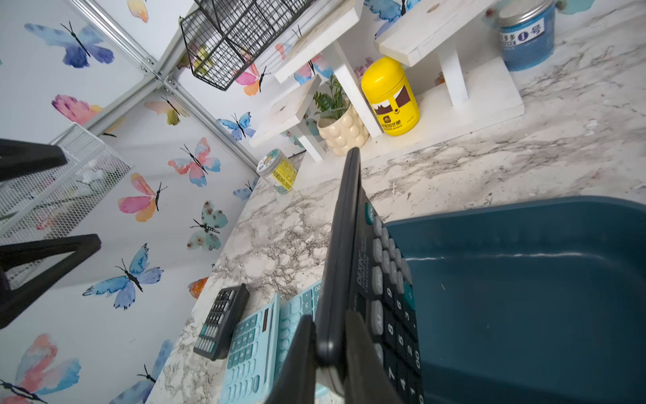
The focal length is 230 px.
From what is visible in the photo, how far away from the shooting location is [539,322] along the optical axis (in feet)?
0.647

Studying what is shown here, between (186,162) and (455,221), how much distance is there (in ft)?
2.408

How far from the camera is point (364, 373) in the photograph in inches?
2.53

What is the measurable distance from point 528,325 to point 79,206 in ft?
2.055

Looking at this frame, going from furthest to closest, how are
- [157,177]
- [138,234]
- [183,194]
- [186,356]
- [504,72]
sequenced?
[183,194] → [157,177] → [138,234] → [186,356] → [504,72]

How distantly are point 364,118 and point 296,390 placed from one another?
45.7 cm

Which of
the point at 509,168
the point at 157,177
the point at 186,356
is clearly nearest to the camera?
the point at 509,168

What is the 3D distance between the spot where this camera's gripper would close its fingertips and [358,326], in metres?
0.019

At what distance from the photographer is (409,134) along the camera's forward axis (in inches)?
16.84

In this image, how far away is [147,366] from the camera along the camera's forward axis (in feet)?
1.765

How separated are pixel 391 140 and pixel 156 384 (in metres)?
0.683

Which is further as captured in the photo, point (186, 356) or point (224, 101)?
point (224, 101)

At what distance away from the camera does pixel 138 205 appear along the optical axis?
0.584 m

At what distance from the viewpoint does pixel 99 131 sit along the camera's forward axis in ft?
1.682

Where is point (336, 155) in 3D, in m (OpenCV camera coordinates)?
(0.028, -0.101, 0.542)

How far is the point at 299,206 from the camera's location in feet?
1.784

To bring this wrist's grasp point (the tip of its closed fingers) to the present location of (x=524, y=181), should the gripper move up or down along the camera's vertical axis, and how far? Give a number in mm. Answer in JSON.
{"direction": "up", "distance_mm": 72}

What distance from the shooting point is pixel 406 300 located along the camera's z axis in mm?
163

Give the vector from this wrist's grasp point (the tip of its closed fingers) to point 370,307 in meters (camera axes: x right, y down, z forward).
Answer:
(0.022, -0.002, 0.016)

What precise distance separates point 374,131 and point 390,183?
0.130 meters

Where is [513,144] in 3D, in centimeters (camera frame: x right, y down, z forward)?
(25.9, -7.2, 31.0)

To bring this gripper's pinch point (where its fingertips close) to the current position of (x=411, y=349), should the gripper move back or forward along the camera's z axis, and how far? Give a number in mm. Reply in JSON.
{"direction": "forward", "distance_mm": 54}

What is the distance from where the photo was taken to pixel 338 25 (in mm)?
303

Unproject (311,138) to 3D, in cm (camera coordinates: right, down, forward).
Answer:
(-3.2, -13.8, 54.1)

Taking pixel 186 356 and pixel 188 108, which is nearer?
pixel 186 356

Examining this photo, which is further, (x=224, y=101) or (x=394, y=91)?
(x=224, y=101)

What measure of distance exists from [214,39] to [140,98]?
0.837 ft
